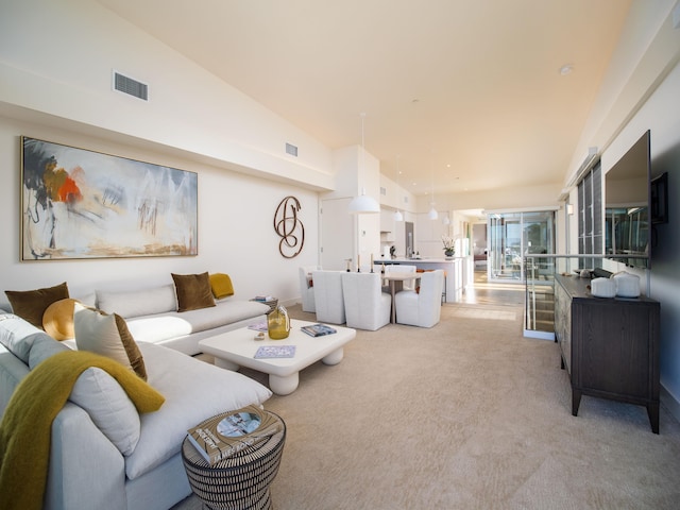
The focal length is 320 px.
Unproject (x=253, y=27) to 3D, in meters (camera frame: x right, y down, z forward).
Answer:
(-0.92, -2.43, 3.36)

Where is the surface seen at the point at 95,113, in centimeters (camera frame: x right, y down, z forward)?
(-246, -143, 318)

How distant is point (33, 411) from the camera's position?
1.12 meters

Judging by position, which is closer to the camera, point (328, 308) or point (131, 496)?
point (131, 496)

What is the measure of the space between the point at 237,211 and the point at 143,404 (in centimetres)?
422

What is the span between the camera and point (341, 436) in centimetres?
204

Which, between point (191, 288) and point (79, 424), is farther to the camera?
point (191, 288)

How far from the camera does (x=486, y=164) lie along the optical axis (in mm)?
8023

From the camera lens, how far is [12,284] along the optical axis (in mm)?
2988

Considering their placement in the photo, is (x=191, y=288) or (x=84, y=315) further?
(x=191, y=288)

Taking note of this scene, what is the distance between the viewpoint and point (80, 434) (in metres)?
1.16

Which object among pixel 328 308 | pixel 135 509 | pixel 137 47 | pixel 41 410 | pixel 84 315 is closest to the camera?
pixel 41 410

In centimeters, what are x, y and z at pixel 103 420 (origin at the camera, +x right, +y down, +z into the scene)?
(-94, 65, 125)

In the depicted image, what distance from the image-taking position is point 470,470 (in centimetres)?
172

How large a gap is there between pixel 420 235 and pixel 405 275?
7818 mm

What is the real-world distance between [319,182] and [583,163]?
15.2 feet

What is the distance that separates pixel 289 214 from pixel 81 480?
5470mm

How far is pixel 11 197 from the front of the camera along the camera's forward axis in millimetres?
2959

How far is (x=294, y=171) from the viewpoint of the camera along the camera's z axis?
5.91 metres

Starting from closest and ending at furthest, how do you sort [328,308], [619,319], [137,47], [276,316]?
[619,319] → [276,316] → [137,47] → [328,308]

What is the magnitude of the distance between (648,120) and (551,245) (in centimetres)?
880

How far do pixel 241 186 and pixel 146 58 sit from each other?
213 centimetres

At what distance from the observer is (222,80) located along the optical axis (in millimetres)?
4590
